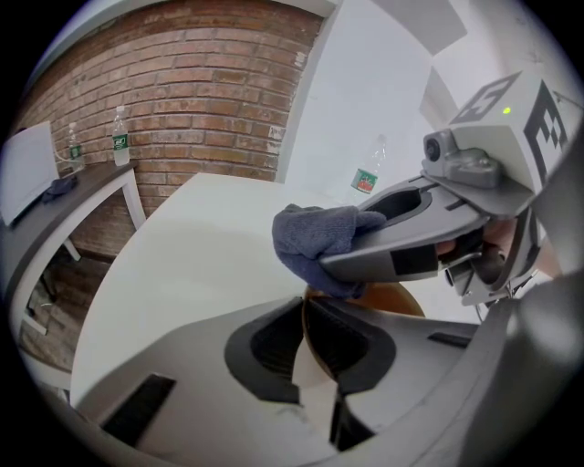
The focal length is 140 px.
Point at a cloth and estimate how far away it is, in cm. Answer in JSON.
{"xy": [305, 233], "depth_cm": 8.3}
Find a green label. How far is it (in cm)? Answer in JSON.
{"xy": [363, 182], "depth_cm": 33.4}
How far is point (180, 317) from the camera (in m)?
0.087
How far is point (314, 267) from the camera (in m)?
0.090
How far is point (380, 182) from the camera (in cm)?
48.0
